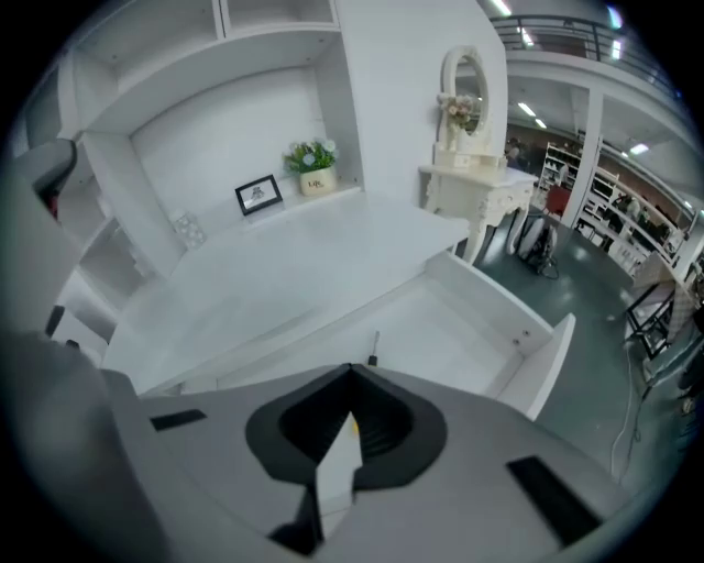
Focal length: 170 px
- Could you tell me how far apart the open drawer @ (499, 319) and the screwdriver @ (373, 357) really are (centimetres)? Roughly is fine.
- 25 cm
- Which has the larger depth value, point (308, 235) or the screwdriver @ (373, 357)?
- Point (308, 235)
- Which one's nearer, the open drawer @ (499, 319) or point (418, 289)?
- The open drawer @ (499, 319)
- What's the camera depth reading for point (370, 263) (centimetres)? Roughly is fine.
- 24 cm
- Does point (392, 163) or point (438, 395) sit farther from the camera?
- Point (392, 163)
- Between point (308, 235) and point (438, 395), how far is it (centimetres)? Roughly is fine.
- 33 cm
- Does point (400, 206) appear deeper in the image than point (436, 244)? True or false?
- True
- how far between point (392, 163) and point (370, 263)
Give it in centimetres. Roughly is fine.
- 77 cm
